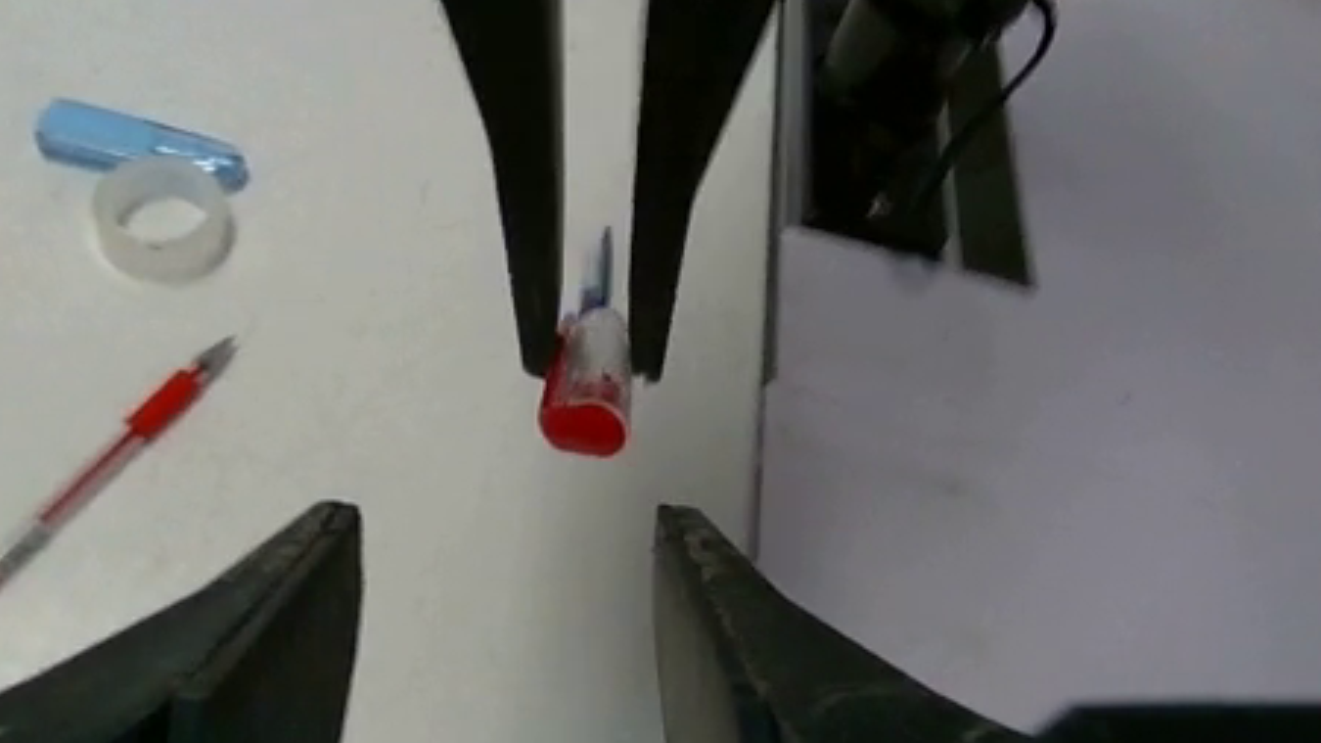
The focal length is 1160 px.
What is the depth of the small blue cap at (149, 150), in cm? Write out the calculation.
Physical size ≈ 8.8 cm
Edge pixels: (36, 125), (248, 172)
Size in the image = √((248 - 36)² + (172 - 125)²) = 217 px
Distance = focal length · physical size / size in the image = 1160 · 8.8 / 217 = 47.0 cm
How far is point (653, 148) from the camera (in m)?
0.15
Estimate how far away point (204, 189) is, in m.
0.47
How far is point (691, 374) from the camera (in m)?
0.48
